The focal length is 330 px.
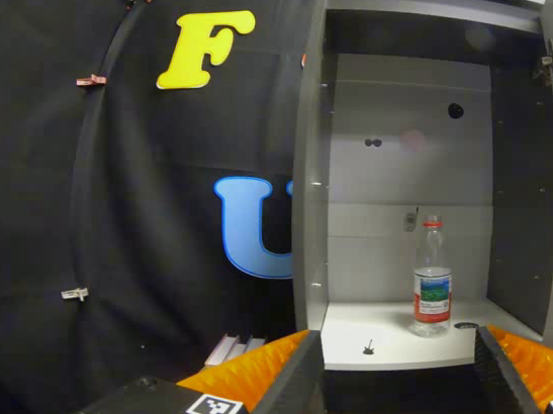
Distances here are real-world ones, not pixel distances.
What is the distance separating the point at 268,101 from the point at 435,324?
0.726m

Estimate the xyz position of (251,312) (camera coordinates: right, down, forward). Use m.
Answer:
(-0.089, 0.327, 0.865)

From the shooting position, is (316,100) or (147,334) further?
(147,334)

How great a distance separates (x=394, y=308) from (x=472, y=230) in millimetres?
256

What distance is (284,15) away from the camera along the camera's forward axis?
0.841m

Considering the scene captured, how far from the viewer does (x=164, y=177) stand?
2.913 ft

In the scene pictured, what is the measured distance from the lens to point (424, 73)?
60.5 cm

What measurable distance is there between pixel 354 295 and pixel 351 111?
44.8 centimetres

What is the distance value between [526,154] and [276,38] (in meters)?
0.768

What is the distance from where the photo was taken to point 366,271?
0.649 m

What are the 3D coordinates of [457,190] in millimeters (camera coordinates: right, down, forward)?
(377, -37, 600)

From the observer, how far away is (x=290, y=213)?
830 millimetres

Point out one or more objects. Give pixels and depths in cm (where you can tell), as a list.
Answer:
- white shelf (380, 342): 45.4 cm
- clear plastic bottle (431, 276)
- open cabinet (408, 145): 62.0 cm

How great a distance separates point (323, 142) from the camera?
522 millimetres

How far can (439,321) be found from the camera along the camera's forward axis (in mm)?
448

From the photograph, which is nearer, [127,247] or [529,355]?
[529,355]

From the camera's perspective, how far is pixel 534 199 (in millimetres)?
396

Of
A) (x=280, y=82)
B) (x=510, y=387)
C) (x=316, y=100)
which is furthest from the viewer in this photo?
(x=280, y=82)
